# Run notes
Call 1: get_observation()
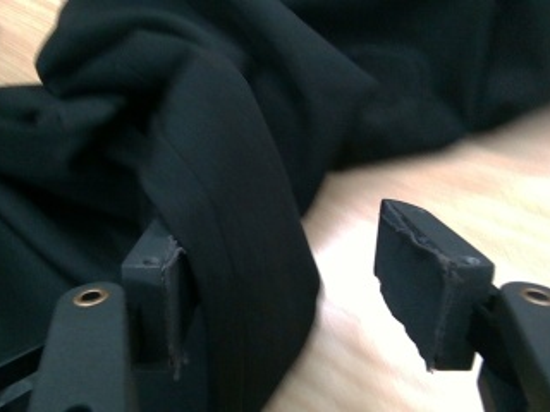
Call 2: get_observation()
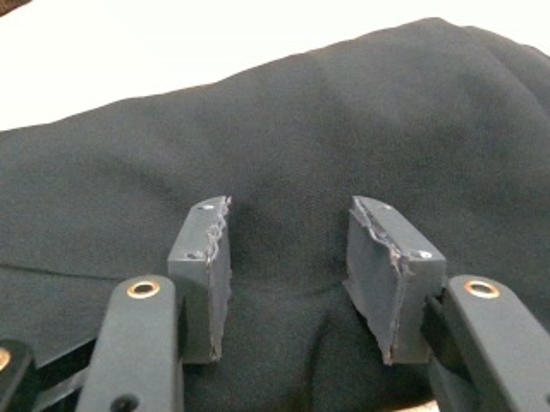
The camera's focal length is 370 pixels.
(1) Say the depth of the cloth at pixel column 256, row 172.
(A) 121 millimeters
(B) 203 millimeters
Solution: (A) 121 millimeters
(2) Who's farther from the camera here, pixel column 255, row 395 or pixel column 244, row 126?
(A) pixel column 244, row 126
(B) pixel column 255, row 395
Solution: (A) pixel column 244, row 126
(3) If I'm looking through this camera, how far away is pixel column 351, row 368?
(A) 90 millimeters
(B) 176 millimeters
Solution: (A) 90 millimeters
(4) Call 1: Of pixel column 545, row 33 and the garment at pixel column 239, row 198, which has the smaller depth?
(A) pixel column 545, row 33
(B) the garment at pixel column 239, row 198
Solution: (B) the garment at pixel column 239, row 198
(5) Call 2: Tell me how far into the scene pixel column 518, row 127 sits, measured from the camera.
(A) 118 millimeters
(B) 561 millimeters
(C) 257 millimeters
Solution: (A) 118 millimeters
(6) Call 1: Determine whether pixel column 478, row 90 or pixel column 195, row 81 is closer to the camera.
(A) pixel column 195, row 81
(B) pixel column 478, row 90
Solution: (A) pixel column 195, row 81
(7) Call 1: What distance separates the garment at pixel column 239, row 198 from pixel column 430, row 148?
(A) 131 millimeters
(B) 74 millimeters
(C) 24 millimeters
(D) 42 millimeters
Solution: (A) 131 millimeters
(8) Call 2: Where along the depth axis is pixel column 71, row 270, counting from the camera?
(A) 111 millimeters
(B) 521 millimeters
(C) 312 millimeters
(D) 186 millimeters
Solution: (A) 111 millimeters
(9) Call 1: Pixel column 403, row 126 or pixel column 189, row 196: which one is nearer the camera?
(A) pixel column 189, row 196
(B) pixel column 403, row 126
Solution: (A) pixel column 189, row 196
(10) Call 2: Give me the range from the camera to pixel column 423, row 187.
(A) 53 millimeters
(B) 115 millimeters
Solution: (B) 115 millimeters
